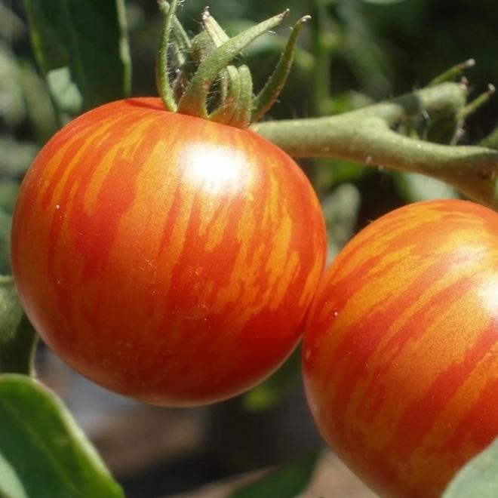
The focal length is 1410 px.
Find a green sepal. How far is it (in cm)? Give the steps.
Location: (217, 65)
Opposite edges: (179, 112), (287, 9)
Size in pixels = √((287 - 179)² + (112 - 9)²) = 149 px
Physical size ≈ 2.4 cm
Depth = focal length · physical size / size in pixels = 1410 · 2.4 / 149 = 22.7 cm
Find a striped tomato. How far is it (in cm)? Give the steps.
Location: (166, 252)
Opposite edges: (26, 177), (302, 324)
Size in pixels = √((302 - 26)² + (324 - 177)²) = 313 px
Physical size ≈ 5.0 cm
Depth = focal length · physical size / size in pixels = 1410 · 5.0 / 313 = 22.5 cm
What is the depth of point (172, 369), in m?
0.23
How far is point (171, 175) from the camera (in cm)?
22.1
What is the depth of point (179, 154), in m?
0.22
